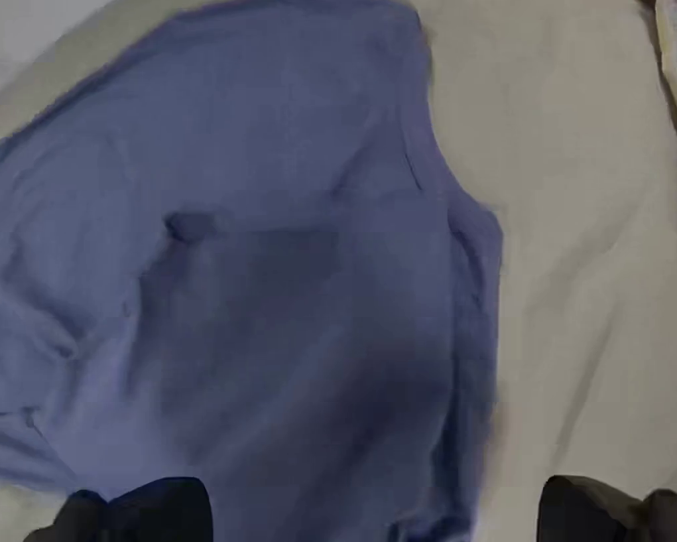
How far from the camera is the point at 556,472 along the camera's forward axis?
11.1 centimetres

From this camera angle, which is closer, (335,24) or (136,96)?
(335,24)

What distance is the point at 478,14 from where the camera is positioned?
259 mm

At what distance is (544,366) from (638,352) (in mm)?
46

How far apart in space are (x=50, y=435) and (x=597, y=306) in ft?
1.117

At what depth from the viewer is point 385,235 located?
0.185 meters

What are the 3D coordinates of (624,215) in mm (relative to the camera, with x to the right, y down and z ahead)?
(143, -33, 153)

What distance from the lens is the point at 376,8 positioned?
28.1cm

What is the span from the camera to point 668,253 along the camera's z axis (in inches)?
5.48

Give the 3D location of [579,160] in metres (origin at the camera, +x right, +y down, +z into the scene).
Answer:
(0.129, -0.064, 0.173)

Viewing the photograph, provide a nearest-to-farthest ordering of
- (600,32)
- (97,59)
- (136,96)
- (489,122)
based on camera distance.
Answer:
(489,122)
(600,32)
(136,96)
(97,59)

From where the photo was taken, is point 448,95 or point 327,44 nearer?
point 448,95

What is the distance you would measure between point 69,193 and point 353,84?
0.254 meters

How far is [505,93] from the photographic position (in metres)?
0.206

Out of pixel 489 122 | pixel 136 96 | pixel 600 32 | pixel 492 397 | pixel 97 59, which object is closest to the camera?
pixel 492 397

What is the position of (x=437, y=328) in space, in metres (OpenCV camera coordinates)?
(0.044, 0.025, 0.163)

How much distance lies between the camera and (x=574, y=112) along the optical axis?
189 millimetres

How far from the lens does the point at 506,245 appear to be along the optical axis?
0.527 feet

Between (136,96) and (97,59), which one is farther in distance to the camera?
(97,59)

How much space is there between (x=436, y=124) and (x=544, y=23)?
16.9 cm

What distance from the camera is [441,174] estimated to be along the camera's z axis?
0.612 ft

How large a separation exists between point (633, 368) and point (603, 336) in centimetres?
2.0

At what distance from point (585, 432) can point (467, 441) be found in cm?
4.8
